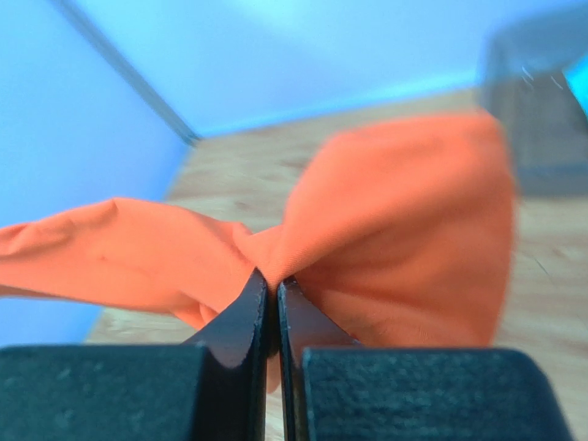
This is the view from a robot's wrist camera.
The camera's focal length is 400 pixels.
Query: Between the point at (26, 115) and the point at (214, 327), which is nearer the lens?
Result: The point at (214, 327).
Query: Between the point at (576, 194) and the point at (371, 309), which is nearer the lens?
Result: The point at (371, 309).
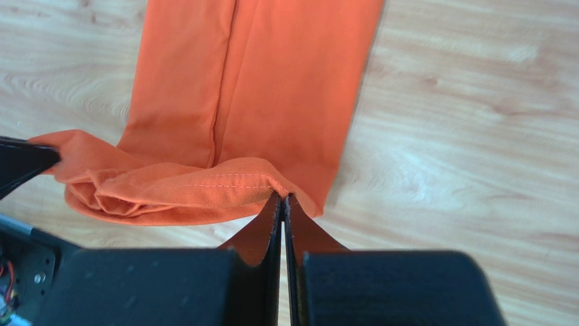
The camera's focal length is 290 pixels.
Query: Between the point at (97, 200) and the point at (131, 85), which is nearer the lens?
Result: The point at (97, 200).
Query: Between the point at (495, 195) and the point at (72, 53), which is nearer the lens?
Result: The point at (495, 195).
